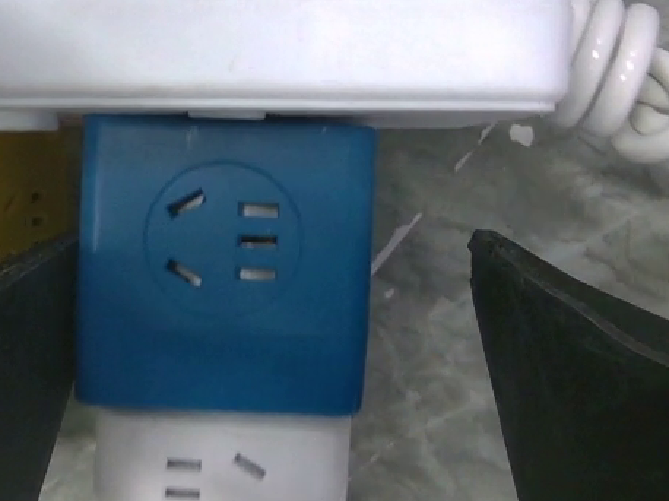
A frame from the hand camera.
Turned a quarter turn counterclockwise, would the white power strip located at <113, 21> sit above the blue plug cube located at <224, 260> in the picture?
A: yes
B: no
B
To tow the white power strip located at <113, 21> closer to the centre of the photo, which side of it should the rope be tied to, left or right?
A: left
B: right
B
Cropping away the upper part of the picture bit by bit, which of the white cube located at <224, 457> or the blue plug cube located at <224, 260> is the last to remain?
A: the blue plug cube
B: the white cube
B
